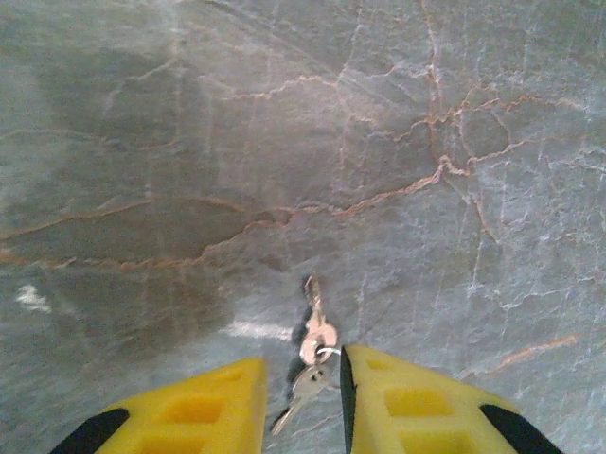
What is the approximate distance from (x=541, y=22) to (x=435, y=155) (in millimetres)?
56

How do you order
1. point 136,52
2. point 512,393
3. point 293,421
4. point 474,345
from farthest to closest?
1. point 512,393
2. point 474,345
3. point 293,421
4. point 136,52

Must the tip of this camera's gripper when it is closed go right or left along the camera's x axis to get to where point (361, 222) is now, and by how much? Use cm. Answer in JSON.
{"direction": "right", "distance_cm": 1.8}

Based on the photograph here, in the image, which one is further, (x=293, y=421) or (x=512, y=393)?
(x=512, y=393)

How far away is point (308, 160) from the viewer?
0.102 meters

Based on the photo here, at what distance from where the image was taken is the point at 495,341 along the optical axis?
15.9 cm

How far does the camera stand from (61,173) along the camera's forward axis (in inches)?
3.16

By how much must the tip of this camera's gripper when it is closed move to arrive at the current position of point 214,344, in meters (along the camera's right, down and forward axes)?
(-0.025, -0.001, 0.013)

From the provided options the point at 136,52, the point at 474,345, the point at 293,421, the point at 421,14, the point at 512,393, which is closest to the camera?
the point at 136,52

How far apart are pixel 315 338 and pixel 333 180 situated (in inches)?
1.99

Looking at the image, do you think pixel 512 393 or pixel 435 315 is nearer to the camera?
pixel 435 315

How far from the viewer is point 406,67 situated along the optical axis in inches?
4.14

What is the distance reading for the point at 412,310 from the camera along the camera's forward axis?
13.4 cm

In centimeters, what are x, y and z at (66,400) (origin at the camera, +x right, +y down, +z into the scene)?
(-6.0, 4.4, 9.5)

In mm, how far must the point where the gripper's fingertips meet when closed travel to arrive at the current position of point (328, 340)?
29

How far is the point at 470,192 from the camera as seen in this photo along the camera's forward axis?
0.421 feet

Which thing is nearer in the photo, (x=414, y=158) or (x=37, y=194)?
(x=37, y=194)

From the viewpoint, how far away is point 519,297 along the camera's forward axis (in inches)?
6.18

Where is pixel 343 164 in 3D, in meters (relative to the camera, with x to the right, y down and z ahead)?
(0.013, -0.018, 0.106)

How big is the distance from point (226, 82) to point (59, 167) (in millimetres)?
42

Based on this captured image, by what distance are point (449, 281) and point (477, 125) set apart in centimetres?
5.6

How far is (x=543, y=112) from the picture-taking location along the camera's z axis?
13.1cm

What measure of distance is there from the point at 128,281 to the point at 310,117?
0.063 metres

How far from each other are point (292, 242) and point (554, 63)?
0.361 feet

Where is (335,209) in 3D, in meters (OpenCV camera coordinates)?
(0.011, -0.005, 0.110)

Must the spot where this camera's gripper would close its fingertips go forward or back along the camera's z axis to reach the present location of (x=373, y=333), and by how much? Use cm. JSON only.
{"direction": "forward", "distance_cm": 3.6}

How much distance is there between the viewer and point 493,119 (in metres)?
0.123
